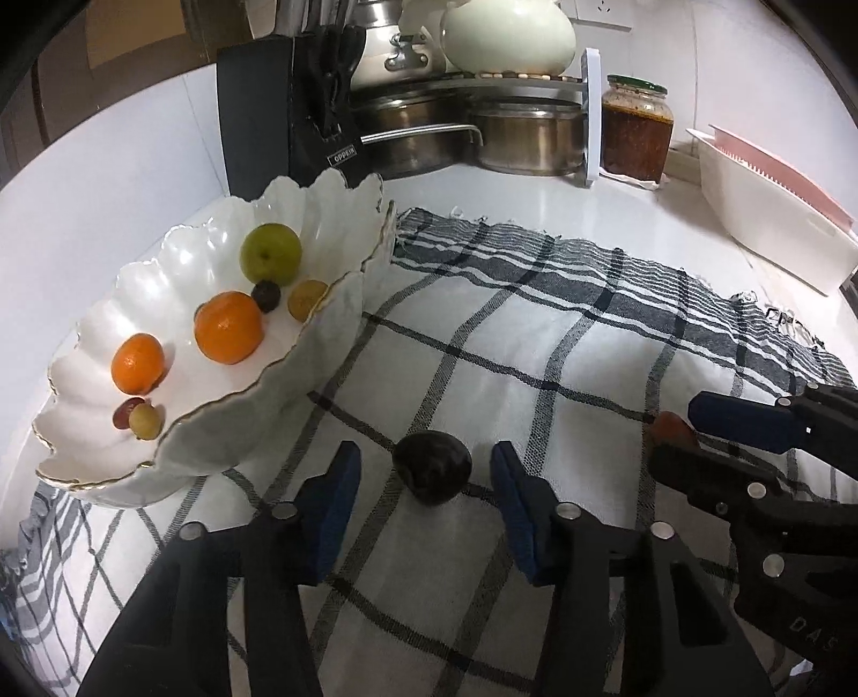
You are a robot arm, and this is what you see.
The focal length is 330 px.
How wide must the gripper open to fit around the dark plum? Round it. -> roughly 3 centimetres
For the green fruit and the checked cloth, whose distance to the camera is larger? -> the green fruit
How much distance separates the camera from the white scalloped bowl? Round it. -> roughly 10 centimetres
